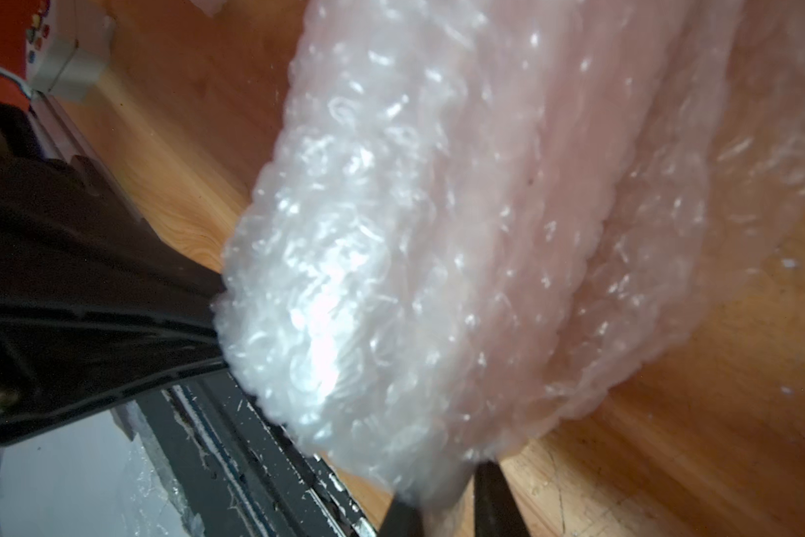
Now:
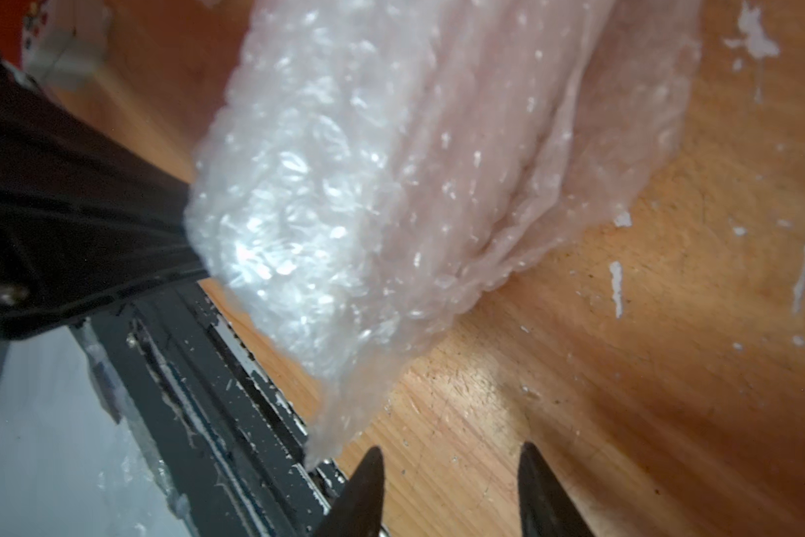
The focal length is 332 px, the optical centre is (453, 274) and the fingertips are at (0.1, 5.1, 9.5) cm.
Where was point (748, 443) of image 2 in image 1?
[798, 497]
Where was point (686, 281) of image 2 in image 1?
[727, 317]
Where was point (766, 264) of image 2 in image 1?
out of view
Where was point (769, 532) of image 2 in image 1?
out of view
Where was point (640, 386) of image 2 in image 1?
[676, 430]
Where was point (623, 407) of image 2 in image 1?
[656, 450]
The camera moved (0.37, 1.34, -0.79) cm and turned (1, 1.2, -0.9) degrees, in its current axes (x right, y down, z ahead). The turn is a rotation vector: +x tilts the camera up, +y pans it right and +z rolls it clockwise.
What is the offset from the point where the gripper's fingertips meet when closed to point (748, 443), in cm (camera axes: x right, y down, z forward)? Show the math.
In image 1: (798, 497)
Lens distortion: small
Corrected for the turn = (798, 497) rotated by (-1, -1.2, 0.9) degrees = (784, 506)
Shift in y = 506 - 443 = 63 px
Pixels from centre = 506 - 274 = 232 px
Depth = (focal length · move down - pixels from centre · move ahead) / shift = (332 · 1.34 - 232 · (-0.79)) / 63 = (444.88 - (-183.28)) / 63 = 628.16 / 63 = 10.0 cm
Right of the camera ≈ 8.9 cm
Down from the camera ≈ 4.8 cm
From the fingertips = (right, down, depth) - fingertips = (8.9, 4.8, 10.0) - (0.1, 5.1, 9.5) = (8.8, -0.3, 0.5) cm
Would closing now pinch that exact spot? no
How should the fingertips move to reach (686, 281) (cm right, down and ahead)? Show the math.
In image 1: (727, 317)
Lens distortion: small
Corrected for the turn = (727, 317) rotated by (-1, -1.2, 0.9) degrees = (715, 326)
Shift in y = 326 - 281 = 45 px
Pixels from centre = 326 - 274 = 52 px
Depth = (focal length · move down - pixels from centre · move ahead) / shift = (332 · 1.34 - 52 · (-0.79)) / 45 = (444.88 - (-41.08)) / 45 = 485.96 / 45 = 10.8 cm
Right of the camera = (x - centre x) · depth / focal length = (686 - 453) · 10.8 / 332 = 7.6 cm
Down from the camera = (y - centre y) · depth / focal length = (281 - 274) · 10.8 / 332 = 0.2 cm
From the fingertips = (right, down, depth) - fingertips = (7.6, 0.2, 10.8) - (0.1, 5.1, 9.5) = (7.5, -4.9, 1.3) cm
Would closing now pinch that exact spot? no
